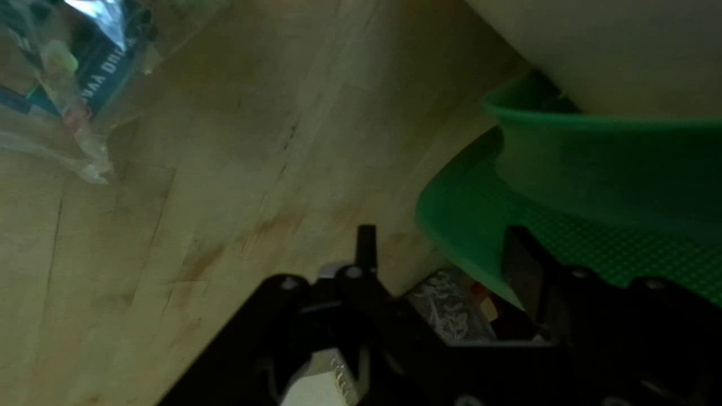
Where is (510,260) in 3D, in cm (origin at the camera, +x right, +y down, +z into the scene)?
(5.8, 2.2, 16.4)

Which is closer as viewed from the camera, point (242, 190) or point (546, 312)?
point (546, 312)

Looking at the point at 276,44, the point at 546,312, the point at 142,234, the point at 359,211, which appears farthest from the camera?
the point at 359,211

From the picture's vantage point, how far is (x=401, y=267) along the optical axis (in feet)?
1.359

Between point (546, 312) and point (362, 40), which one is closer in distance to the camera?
point (546, 312)

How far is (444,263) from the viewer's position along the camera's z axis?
17.69 inches

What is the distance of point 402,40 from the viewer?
225 millimetres

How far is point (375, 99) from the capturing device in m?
0.245

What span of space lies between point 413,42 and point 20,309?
0.271 metres

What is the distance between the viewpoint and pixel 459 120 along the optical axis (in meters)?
0.294

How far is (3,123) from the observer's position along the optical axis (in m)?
0.156

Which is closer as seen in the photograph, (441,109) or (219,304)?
(441,109)

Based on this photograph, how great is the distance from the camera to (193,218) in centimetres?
24.8

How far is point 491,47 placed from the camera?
25.7 cm

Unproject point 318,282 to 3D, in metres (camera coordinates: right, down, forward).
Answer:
(-0.014, 0.024, 0.126)

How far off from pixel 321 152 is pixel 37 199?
145 millimetres

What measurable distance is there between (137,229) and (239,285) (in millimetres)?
99

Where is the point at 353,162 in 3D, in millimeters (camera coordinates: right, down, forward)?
(-7, -28, 275)

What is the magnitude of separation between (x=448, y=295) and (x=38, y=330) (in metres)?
0.338

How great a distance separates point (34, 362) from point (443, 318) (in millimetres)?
331

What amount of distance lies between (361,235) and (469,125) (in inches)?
7.18

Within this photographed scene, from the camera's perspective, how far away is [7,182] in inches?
7.31

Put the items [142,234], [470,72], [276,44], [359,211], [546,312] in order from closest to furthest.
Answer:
1. [546,312]
2. [276,44]
3. [142,234]
4. [470,72]
5. [359,211]
